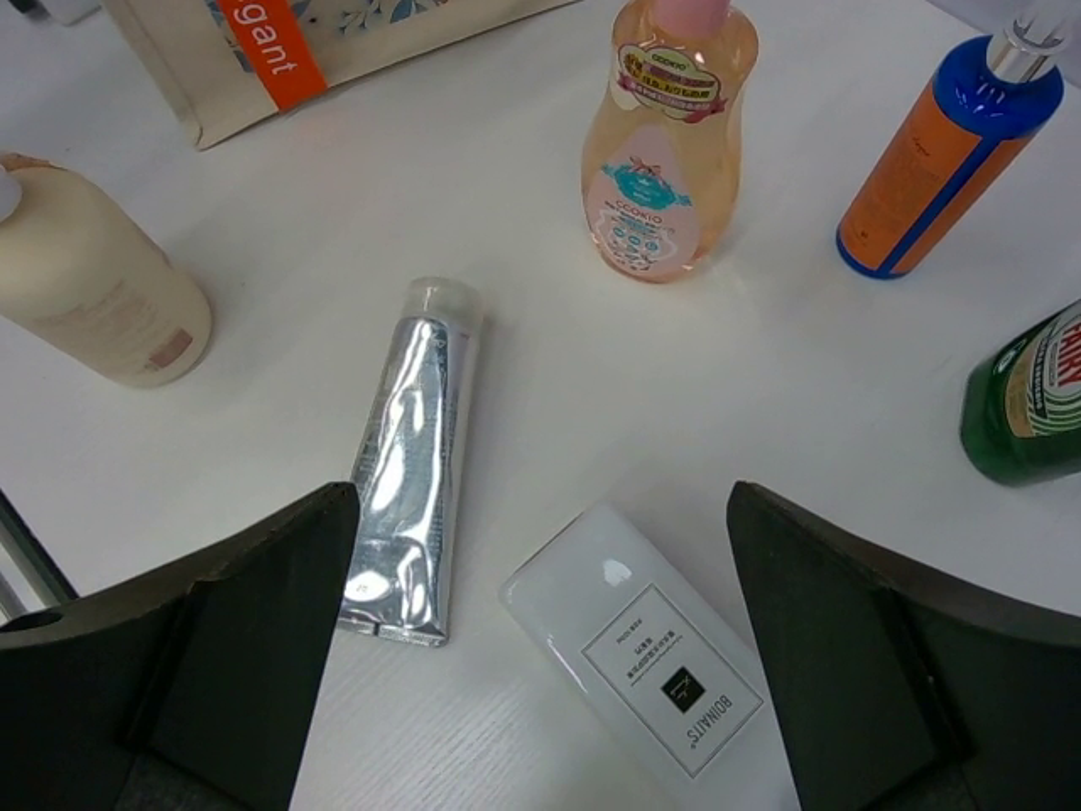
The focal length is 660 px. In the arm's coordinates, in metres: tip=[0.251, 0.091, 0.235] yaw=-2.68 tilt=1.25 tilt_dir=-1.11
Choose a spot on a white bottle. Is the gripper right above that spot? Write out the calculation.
White bottle: at (88, 283)
Spot straight below the gripper: (545, 592)
Offset right in the picture ≈ -0.219 m
Offset up in the picture ≈ 0.140 m
Picture right, in the arm's axes = (cos(yaw), sin(yaw)) = (cos(-2.68), sin(-2.68)) = (-0.895, -0.445)
Picture up, in the arm's axes = (-sin(yaw), cos(yaw)) = (0.445, -0.895)
Move = offset right × picture right + offset up × picture up = -0.219 × (-0.895, -0.445) + 0.140 × (0.445, -0.895) = (0.258, -0.028) m
Target = tip + move = (0.251, 0.091) + (0.258, -0.028) = (0.509, 0.063) m
Length of the move = √(0.258² + (-0.028)²) = 0.260 m
Lined up (within 0.02 m)? 0.260 ≥ 0.02, so no
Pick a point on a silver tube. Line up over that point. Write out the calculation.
Silver tube: at (407, 472)
Spot straight below the gripper: (545, 592)
Offset right in the picture ≈ -0.074 m
Offset up in the picture ≈ 0.066 m
Picture right, in the arm's axes = (cos(yaw), sin(yaw)) = (cos(-2.68), sin(-2.68)) = (-0.895, -0.445)
Picture up, in the arm's axes = (-sin(yaw), cos(yaw)) = (0.445, -0.895)
Move = offset right × picture right + offset up × picture up = -0.074 × (-0.895, -0.445) + 0.066 × (0.445, -0.895) = (0.096, -0.026) m
Target = tip + move = (0.251, 0.091) + (0.096, -0.026) = (0.347, 0.065) m
Length of the move = √(0.096² + (-0.026)²) = 0.099 m
Lined up to begin with (within 0.02 m)? 0.099 ≥ 0.02, so no
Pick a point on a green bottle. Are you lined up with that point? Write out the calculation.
Green bottle: at (1022, 396)
Spot straight below the gripper: (545, 592)
Offset right in the picture ≈ 0.248 m
Offset up in the picture ≈ 0.094 m
Picture right, in the arm's axes = (cos(yaw), sin(yaw)) = (cos(-2.68), sin(-2.68)) = (-0.895, -0.445)
Picture up, in the arm's axes = (-sin(yaw), cos(yaw)) = (0.445, -0.895)
Move = offset right × picture right + offset up × picture up = 0.248 × (-0.895, -0.445) + 0.094 × (0.445, -0.895) = (-0.180, -0.194) m
Target = tip + move = (0.251, 0.091) + (-0.180, -0.194) = (0.071, -0.103) m
Length of the move = √((-0.180)² + (-0.194)²) = 0.265 m
Lined up (within 0.02 m)? 0.265 ≥ 0.02, so no
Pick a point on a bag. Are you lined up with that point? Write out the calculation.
Bag: at (230, 63)
Spot straight below the gripper: (545, 592)
Offset right in the picture ≈ -0.206 m
Offset up in the picture ≈ 0.339 m
Picture right, in the arm's axes = (cos(yaw), sin(yaw)) = (cos(-2.68), sin(-2.68)) = (-0.895, -0.445)
Picture up, in the arm's axes = (-sin(yaw), cos(yaw)) = (0.445, -0.895)
Move = offset right × picture right + offset up × picture up = -0.206 × (-0.895, -0.445) + 0.339 × (0.445, -0.895) = (0.335, -0.212) m
Target = tip + move = (0.251, 0.091) + (0.335, -0.212) = (0.586, -0.121) m
Length of the move = √(0.335² + (-0.212)²) = 0.396 m
Lined up (within 0.02 m)? 0.396 ≥ 0.02, so no
